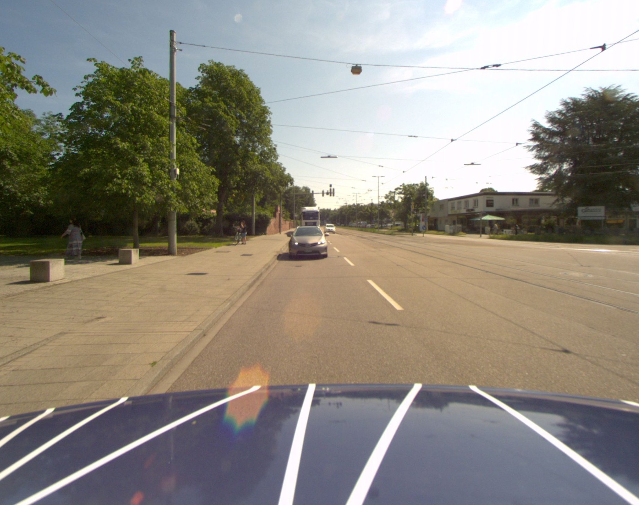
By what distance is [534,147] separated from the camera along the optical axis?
41586 mm

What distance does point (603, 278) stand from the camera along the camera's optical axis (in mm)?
10063

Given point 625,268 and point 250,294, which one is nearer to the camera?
point 250,294

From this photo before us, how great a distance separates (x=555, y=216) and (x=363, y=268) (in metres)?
51.5

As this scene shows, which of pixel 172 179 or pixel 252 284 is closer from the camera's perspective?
pixel 252 284

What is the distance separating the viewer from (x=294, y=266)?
1263 cm

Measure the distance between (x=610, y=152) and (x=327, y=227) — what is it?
119 ft

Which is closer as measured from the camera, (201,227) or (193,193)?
(193,193)

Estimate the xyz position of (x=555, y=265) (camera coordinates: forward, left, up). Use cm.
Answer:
(1278, -934, -49)

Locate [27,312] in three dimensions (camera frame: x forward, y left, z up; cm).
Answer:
(550, 517, -105)

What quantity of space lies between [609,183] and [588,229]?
20.2ft

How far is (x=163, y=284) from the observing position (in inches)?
324

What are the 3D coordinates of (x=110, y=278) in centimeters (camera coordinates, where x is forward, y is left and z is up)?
(885, 599, -71)

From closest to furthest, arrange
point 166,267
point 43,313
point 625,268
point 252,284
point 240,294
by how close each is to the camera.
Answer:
point 43,313, point 240,294, point 252,284, point 166,267, point 625,268

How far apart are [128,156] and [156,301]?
28.4 ft

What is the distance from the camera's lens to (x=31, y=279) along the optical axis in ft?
22.2

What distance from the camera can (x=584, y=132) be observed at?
1521 inches

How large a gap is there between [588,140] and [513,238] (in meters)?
15.6

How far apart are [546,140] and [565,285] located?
45646 millimetres

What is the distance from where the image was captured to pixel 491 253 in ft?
58.9

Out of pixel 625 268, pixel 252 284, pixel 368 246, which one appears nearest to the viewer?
pixel 252 284

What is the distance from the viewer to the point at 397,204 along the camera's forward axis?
72803mm

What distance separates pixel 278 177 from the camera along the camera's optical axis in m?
29.4
